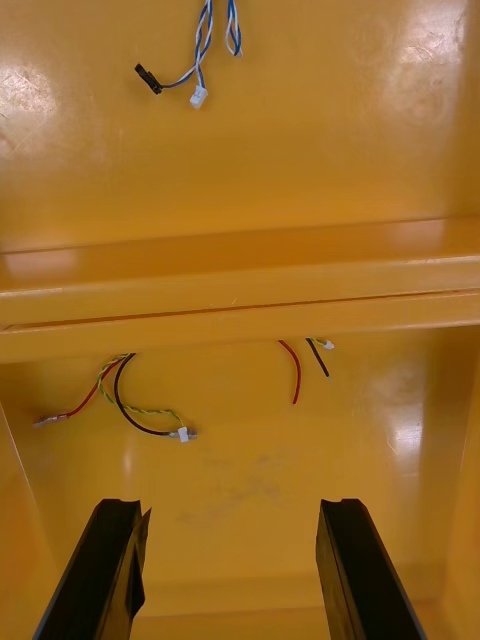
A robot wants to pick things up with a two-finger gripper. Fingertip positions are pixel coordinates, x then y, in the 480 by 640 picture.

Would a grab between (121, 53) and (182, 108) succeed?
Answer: Yes

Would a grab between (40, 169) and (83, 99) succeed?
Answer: No

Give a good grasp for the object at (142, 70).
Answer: [[132, 105], [172, 59]]

